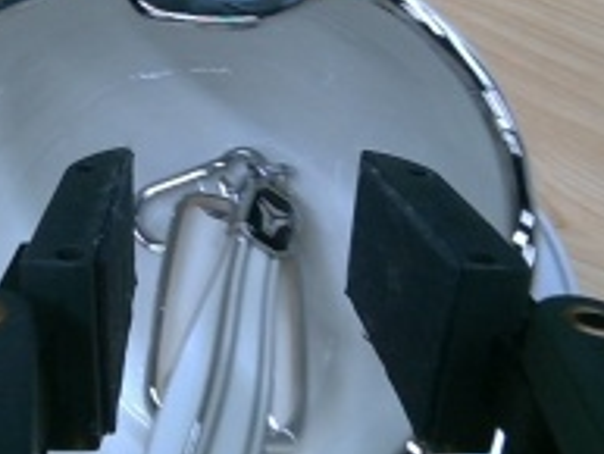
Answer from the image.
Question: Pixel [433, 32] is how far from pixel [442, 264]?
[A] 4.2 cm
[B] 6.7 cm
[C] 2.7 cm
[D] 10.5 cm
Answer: B

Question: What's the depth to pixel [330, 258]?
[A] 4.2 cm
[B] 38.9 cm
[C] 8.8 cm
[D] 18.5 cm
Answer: D

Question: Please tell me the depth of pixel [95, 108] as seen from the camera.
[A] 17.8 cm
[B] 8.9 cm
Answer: A

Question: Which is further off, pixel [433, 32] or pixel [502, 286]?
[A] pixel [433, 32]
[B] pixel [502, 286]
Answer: A

